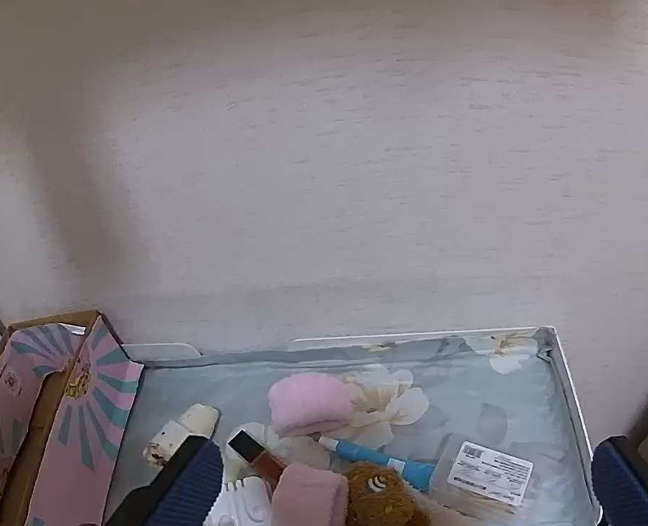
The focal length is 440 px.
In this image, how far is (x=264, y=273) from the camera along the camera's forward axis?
381 millimetres

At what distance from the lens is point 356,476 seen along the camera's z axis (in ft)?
0.988

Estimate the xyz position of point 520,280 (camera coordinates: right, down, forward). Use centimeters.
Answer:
(16.3, 1.3, 34.4)

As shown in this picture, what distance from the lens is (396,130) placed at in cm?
28.6

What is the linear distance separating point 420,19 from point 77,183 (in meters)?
0.313

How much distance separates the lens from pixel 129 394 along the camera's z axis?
435 millimetres

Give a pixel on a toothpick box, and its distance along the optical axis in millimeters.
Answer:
(487, 476), 279 millimeters

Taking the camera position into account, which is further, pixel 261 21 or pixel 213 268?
pixel 213 268

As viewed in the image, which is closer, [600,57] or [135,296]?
[600,57]

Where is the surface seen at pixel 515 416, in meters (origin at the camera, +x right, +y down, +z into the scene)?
(0.164, 0.134, 0.341)

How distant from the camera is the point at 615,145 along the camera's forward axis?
10.04 inches

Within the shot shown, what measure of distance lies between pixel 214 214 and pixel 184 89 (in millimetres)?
106

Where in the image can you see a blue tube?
(383, 461)

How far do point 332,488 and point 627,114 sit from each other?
341 mm

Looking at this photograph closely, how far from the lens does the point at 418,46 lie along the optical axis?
0.815 feet

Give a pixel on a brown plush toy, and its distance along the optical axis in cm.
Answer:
(387, 497), 27.5 cm

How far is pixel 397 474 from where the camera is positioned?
0.290 metres

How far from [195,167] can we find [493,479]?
32.4 centimetres

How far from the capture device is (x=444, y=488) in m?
0.289
